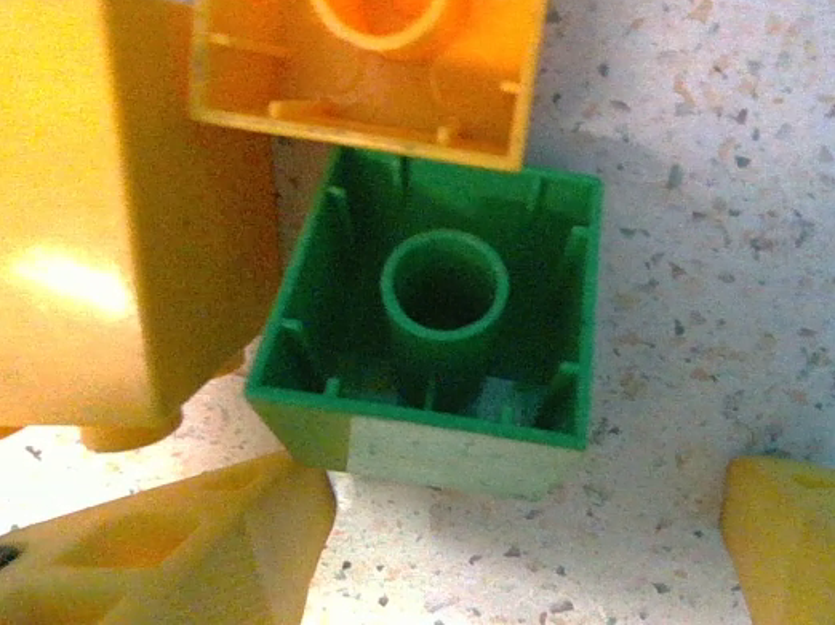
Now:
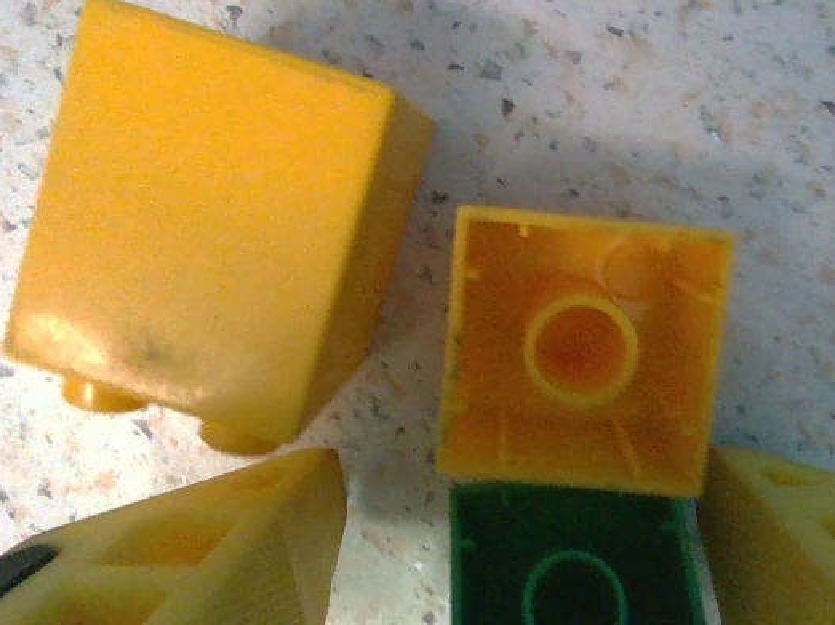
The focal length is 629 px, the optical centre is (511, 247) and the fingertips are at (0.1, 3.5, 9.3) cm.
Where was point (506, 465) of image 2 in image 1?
[280, 115]
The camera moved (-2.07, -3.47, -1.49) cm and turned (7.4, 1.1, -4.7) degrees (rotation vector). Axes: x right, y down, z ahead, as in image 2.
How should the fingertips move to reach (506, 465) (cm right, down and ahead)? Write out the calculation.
Same point in image 1: (280, 115)
Lens distortion: small
Without the rotation = (280, 115) rotated by (-7.4, -1.1, 4.7) degrees = (279, 179)
Disparity in y = 179 − 465 = -286 px
Pixels from centre = 179 − 247 = -68 px
Depth = (focal length × move down − pixels from centre × move ahead) ÷ disparity = (629 × (-3.47) − (-68) × (-1.49)) ÷ (-286) = (-2182.63 − 101.32) ÷ (-286) = -2283.95 ÷ (-286) = 8.0 cm
Right of the camera = (x − centre x) × depth ÷ focal length = (506 − 511) × 8.0 ÷ 629 = -0.1 cm
Down from the camera = (y − centre y) × depth ÷ focal length = (465 − 247) × 8.0 ÷ 629 = 2.8 cm
Offset = (right, down, depth) − fingertips = (-0.1, 2.8, 8.0) − (0.1, 3.5, 9.3) = (-0.2, -0.7, -1.3) cm
Would closing now pinch that exact spot? maybe
